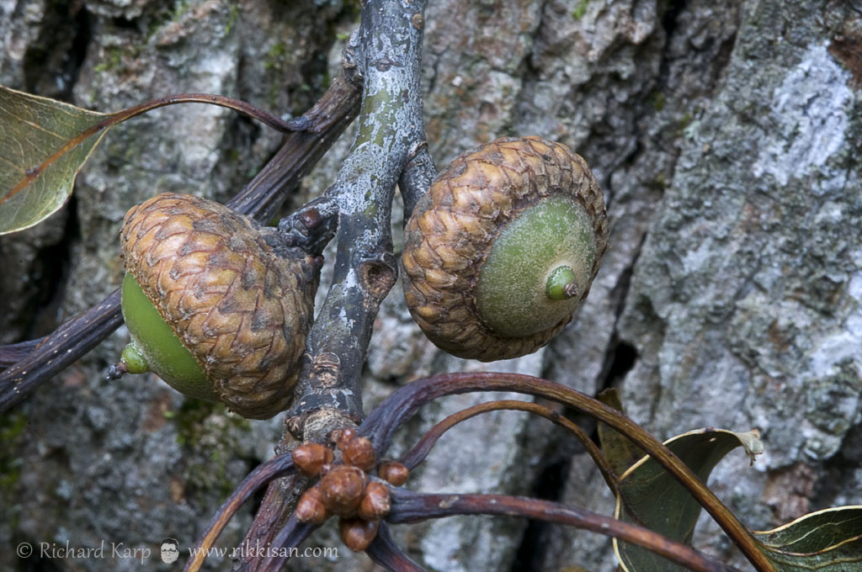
(1) Say the depth of the bud cluster seen at x=348, y=487. Report lengths in inches.
Solution: 3.2
(2) Let me know the depth of the acorn seen at x=215, y=303. Report lengths in inches.
Solution: 3.8
(3) How far off is the scaly acorn cap seen at x=503, y=248 from the spot at pixel x=300, y=271, in inches?
Solution: 0.7
(4) Check: the spot at pixel x=746, y=47 nearer than 10 inches to camera? Return a boolean.
Solution: true
(5) Please tell me the depth of the scaly acorn cap seen at x=503, y=248 as seen from the camera. Report lengths in inches.
Solution: 4.0
(6) Tell me: the spot at pixel x=285, y=251 or the spot at pixel x=776, y=133, which is nearer the camera?
Solution: spot at pixel x=285, y=251
